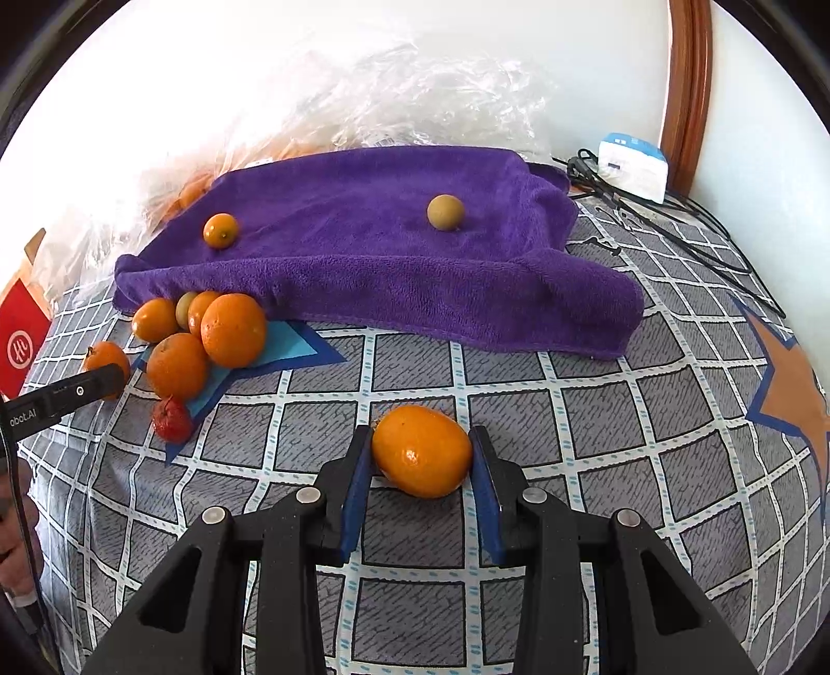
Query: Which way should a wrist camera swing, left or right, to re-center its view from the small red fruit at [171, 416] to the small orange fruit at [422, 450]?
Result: Right
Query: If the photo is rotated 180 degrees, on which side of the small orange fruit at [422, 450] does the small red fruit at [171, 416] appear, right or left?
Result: Right
